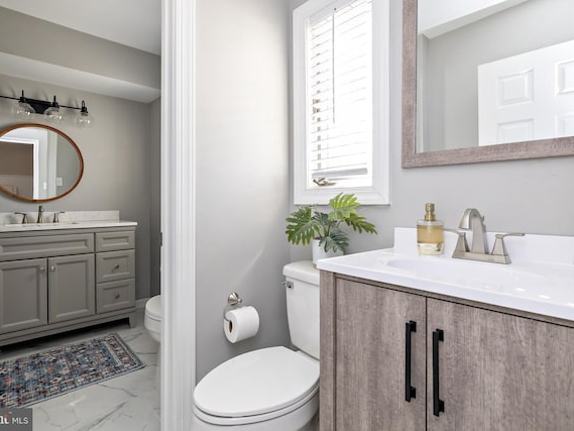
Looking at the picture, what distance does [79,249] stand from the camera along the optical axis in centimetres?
255

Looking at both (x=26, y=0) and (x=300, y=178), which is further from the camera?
(x=26, y=0)

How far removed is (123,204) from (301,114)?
2.38 m

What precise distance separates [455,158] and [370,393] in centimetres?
83

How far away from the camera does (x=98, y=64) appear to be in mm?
2666

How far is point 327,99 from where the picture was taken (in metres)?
1.62

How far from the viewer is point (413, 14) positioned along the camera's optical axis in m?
1.26

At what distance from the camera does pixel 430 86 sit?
124 centimetres

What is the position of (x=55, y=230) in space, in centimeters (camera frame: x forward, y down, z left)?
(243, 11, 174)

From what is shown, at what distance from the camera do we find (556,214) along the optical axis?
3.15 ft

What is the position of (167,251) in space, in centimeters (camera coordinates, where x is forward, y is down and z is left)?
(138, 16, 51)

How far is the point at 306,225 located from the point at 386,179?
0.39 m

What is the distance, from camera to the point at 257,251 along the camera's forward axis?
164 centimetres

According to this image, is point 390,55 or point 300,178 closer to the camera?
point 390,55

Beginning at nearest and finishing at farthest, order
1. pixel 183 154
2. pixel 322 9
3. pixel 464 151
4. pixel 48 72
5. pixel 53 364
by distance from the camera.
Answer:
pixel 464 151 → pixel 183 154 → pixel 322 9 → pixel 53 364 → pixel 48 72

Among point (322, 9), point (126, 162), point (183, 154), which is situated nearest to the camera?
point (183, 154)

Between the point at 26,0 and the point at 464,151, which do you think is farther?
the point at 26,0

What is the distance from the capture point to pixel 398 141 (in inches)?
52.2

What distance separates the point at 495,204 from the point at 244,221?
3.40ft

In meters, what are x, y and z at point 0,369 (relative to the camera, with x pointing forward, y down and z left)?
(2.08, 0.99, 1.85)

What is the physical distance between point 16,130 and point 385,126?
9.90ft

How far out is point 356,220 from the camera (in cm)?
137

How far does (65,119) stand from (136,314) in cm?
191
